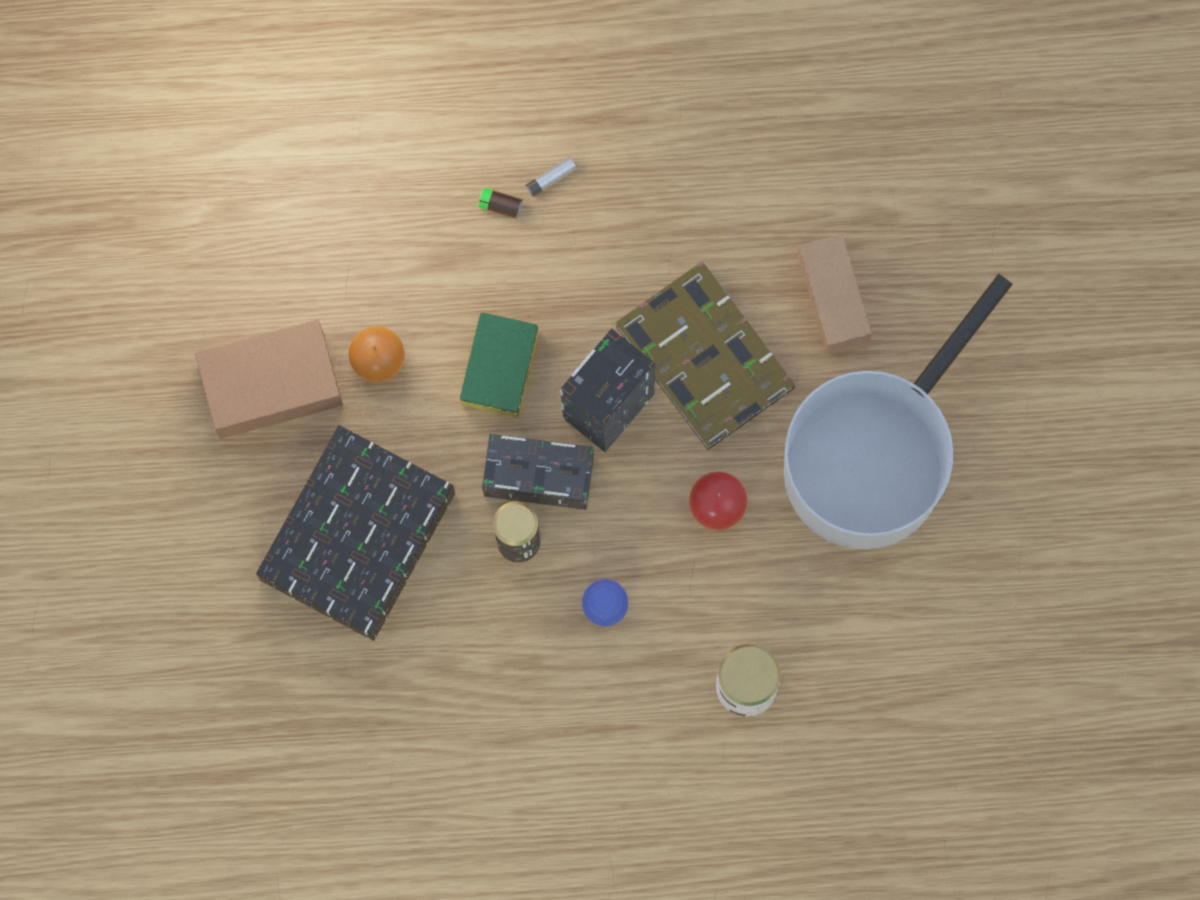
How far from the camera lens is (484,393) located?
4418mm

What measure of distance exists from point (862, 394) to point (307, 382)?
67.7 centimetres

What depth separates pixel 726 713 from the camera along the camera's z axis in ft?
14.361

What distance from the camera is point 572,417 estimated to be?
438.8 centimetres

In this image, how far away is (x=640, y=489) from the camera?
4.430m

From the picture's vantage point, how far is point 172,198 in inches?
177.37

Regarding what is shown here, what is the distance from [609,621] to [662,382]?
0.305 meters

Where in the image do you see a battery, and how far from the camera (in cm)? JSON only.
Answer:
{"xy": [500, 203], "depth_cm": 447.4}

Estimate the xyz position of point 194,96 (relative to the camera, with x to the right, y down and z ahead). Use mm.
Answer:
(-506, -441, 4530)

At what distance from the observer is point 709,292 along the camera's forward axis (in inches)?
175.36

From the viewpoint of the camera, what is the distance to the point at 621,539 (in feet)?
14.498

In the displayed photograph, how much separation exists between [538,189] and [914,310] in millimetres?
487

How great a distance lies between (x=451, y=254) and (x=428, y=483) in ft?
1.002

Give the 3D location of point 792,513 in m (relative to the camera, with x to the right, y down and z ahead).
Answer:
(0.234, 0.077, 4.423)

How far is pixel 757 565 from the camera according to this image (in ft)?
14.473
